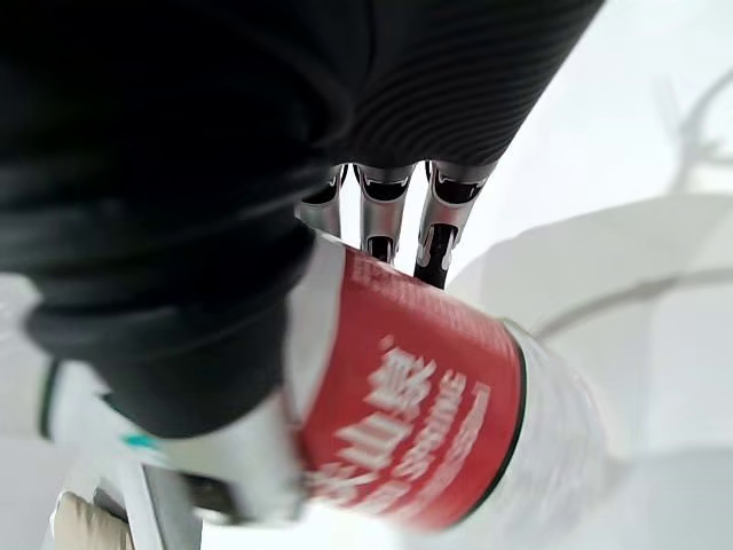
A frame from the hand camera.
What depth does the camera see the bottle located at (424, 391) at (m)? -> roughly 0.078 m
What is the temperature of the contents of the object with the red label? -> The photo cannot show that.
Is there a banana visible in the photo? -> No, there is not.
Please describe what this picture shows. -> A black robotic hand with metallic finger joints is beside a clear bottle with a red label bearing white lettering, against a mostly white, brightly lit background.
